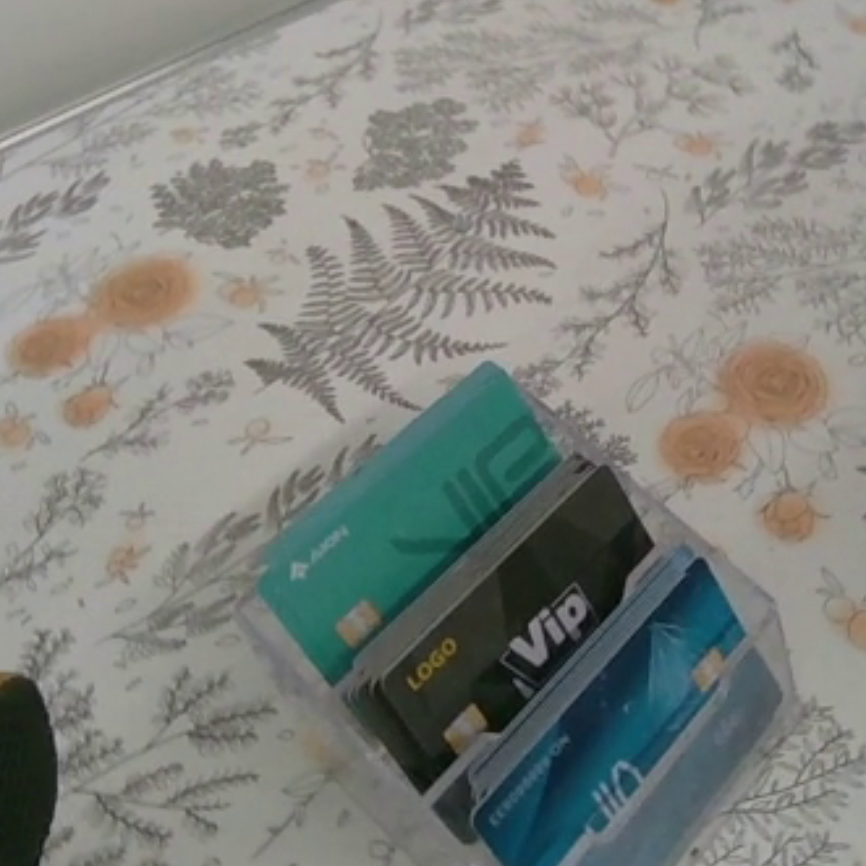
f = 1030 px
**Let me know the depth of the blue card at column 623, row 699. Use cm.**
About 26.2 centimeters.

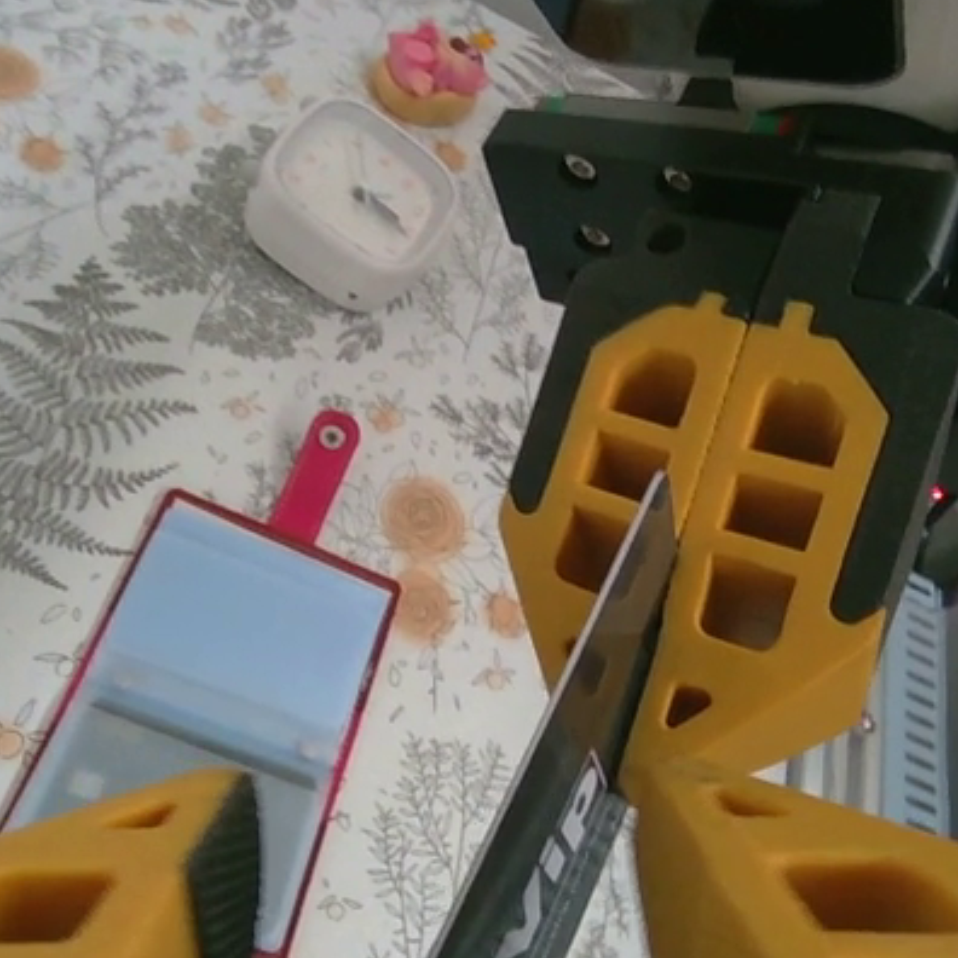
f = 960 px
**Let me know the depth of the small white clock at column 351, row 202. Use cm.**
About 45.6 centimeters.

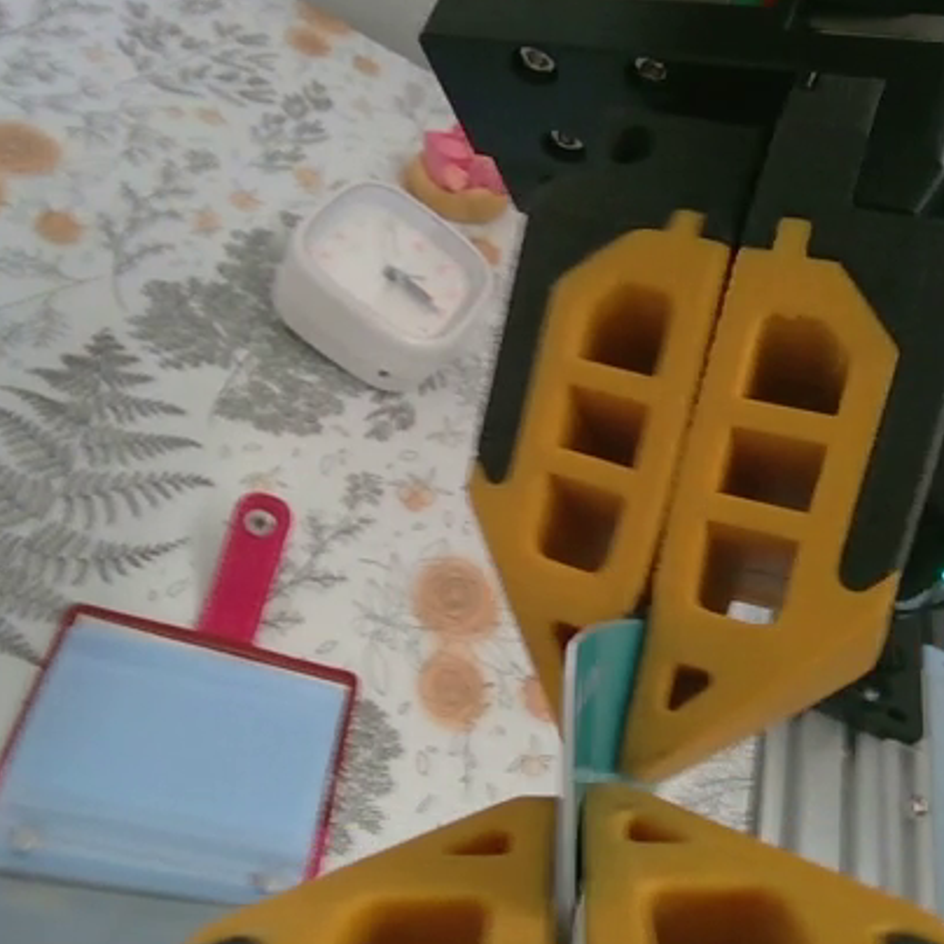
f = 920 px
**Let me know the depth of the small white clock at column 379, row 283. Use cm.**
About 43.2 centimeters.

